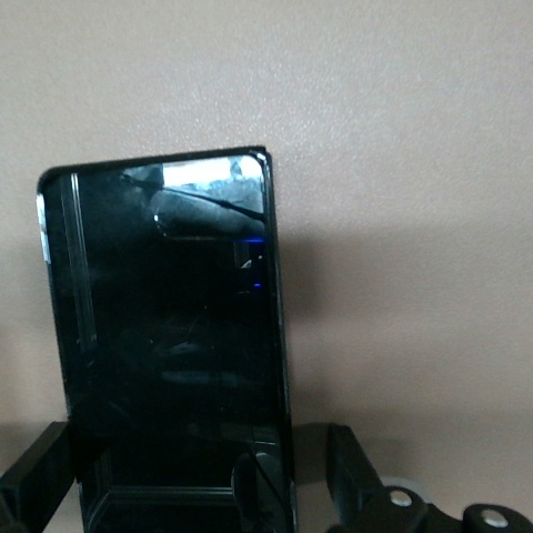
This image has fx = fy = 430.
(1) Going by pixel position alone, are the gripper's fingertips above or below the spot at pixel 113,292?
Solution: below
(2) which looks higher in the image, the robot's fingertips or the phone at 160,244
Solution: the phone at 160,244
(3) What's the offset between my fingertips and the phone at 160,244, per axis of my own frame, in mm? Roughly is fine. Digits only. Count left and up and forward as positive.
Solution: [10, 73, -32]
